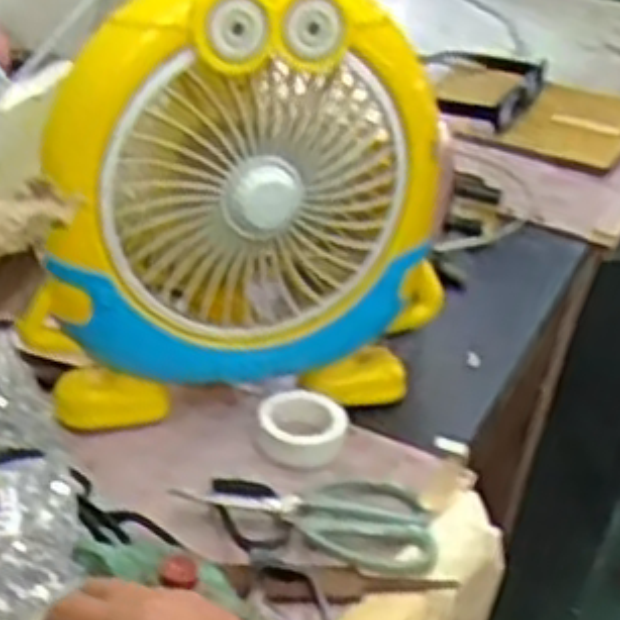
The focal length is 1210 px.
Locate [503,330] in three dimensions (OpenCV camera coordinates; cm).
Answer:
(14.0, 1.5, 89.8)

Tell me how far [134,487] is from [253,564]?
9.3 centimetres

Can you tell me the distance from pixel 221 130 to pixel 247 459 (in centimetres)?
20.5

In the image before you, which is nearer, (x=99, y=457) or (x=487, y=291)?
(x=99, y=457)

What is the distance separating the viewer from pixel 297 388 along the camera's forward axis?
797 mm

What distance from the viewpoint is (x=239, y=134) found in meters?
0.700

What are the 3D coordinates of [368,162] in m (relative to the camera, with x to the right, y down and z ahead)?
(0.037, -0.094, 0.790)

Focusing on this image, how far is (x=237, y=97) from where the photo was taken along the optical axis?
683mm

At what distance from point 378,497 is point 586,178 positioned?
1.783 feet

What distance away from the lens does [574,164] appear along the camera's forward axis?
118.5 cm

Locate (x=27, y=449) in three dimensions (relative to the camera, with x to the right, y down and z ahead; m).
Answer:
(-0.168, 0.083, 0.701)

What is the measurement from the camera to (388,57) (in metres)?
0.721

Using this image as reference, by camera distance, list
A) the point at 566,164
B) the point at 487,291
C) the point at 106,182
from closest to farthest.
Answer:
the point at 106,182
the point at 487,291
the point at 566,164

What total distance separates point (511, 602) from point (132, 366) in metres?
1.077

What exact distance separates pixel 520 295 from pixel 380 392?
18.8 centimetres

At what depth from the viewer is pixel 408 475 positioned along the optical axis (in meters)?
0.745

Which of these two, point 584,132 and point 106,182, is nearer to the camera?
point 106,182

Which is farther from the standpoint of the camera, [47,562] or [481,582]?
[481,582]

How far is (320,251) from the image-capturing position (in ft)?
2.430

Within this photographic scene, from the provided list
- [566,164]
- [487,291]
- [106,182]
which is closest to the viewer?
[106,182]

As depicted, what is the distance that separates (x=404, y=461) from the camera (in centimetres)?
76.0

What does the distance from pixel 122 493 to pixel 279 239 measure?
176 millimetres

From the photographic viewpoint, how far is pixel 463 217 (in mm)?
1044
